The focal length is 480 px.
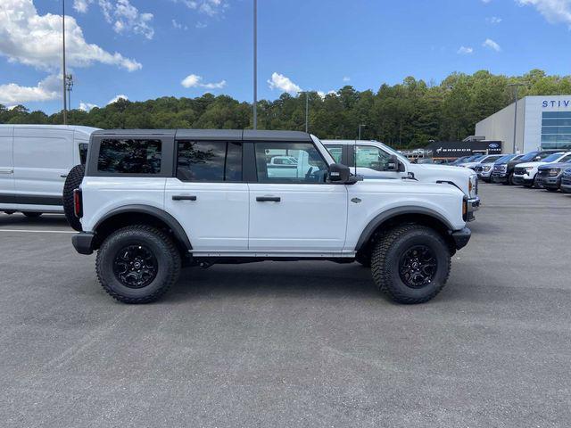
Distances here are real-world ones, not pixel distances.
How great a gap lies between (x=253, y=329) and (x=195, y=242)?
122 centimetres

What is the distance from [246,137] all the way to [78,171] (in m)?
2.20

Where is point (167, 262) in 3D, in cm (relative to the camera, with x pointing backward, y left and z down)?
(-516, 127, 52)

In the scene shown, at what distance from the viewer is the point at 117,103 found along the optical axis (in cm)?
3781

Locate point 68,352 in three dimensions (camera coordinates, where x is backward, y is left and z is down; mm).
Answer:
(-4027, 1816, 1160)

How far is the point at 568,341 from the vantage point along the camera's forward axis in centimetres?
422

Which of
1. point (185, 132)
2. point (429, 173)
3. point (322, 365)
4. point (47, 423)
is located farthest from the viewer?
point (429, 173)

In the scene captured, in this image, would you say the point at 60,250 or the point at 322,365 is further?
the point at 60,250

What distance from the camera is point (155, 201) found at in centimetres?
514

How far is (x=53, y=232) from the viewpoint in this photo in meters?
10.4

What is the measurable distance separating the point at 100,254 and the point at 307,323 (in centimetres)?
234

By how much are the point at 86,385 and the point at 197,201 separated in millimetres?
2233

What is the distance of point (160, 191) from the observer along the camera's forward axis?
5.15 metres

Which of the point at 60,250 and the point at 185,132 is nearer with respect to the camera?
the point at 185,132

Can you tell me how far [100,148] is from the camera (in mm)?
5258

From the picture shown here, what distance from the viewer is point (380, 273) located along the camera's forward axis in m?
5.18

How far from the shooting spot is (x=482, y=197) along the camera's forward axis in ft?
59.6

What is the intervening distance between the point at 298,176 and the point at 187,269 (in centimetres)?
262

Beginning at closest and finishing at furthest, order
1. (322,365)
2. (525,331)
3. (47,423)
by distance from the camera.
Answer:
(47,423) < (322,365) < (525,331)

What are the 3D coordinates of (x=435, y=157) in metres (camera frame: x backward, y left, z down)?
(-59.91, -18.69, -7.04)

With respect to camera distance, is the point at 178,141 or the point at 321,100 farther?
the point at 321,100

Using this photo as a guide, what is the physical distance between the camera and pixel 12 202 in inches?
430

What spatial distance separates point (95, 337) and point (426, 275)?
341cm
